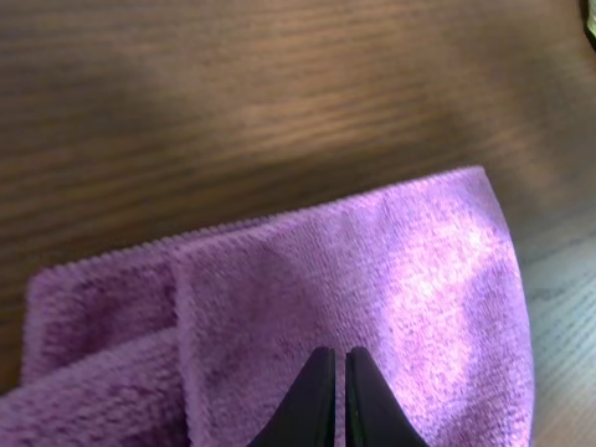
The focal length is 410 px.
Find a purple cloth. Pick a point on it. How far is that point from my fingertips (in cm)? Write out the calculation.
Where the fingertips would meet: pixel (333, 366), depth ≈ 9.5 cm
Purple cloth: pixel (162, 384), depth ≈ 8.9 cm
Forward = object depth - fingertip depth = 8.9 - 9.5 = -0.6 cm
Right of the fingertips ≈ -3.8 cm
Down from the fingertips ≈ 0.2 cm
Total distance = √(forward² + right² + down²) = √((-0.6)² + (-3.8)² + 0.2²) = 3.9 cm
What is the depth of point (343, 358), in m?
0.102
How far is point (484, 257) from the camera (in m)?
0.124
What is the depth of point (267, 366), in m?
0.096
